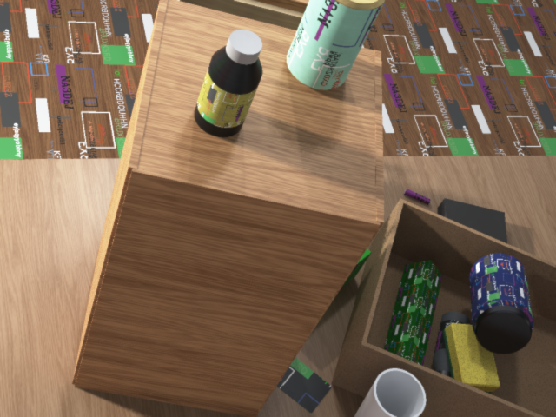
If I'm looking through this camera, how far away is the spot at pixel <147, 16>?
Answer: approximately 9.0 feet
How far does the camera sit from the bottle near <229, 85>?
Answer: approximately 2.8 feet
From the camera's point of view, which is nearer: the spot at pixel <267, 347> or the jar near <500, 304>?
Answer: the spot at pixel <267, 347>
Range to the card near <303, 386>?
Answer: approximately 4.3 feet
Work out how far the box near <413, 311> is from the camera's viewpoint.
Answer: approximately 4.5 feet
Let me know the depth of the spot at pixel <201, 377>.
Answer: approximately 3.9 feet
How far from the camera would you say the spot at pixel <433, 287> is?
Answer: approximately 4.6 feet
